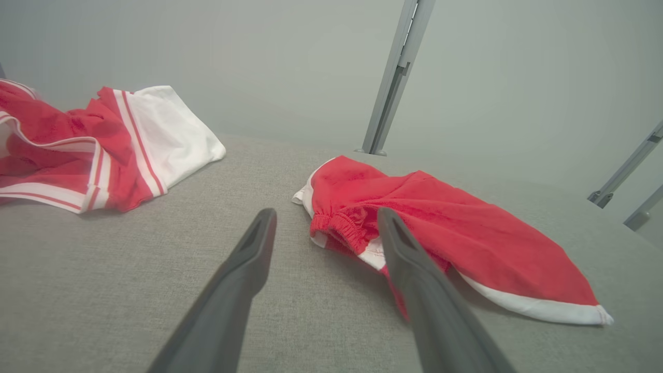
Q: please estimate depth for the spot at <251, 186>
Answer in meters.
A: 0.308m
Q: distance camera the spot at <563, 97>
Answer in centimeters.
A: 74.9cm
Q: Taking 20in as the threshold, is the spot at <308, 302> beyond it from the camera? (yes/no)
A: no
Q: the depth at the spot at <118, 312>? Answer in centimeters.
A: 17.0cm
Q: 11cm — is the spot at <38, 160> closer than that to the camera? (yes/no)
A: no
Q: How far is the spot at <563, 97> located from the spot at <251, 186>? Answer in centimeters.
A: 95.4cm
